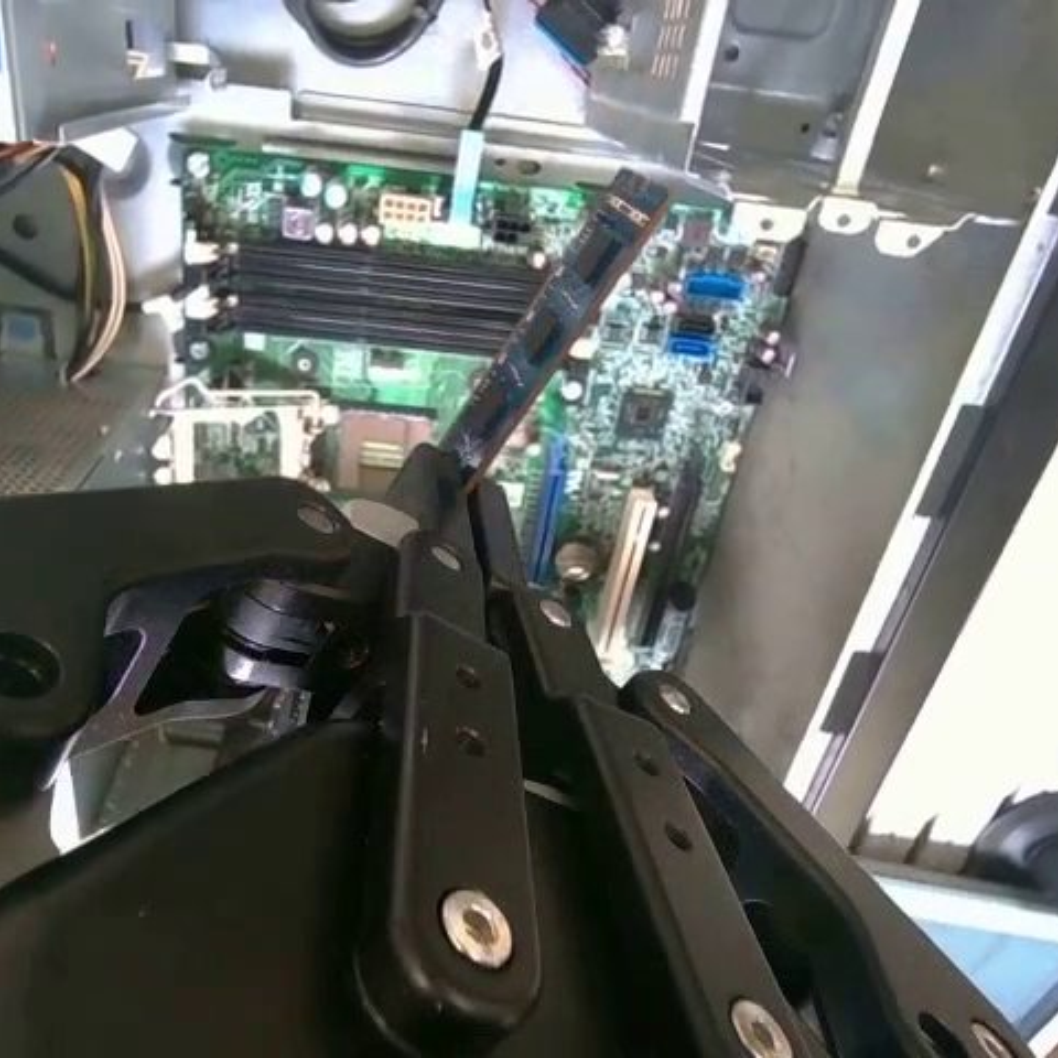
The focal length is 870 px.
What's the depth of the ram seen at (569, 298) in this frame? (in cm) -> about 14.5 cm
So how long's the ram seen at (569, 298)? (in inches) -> about 2.2 in
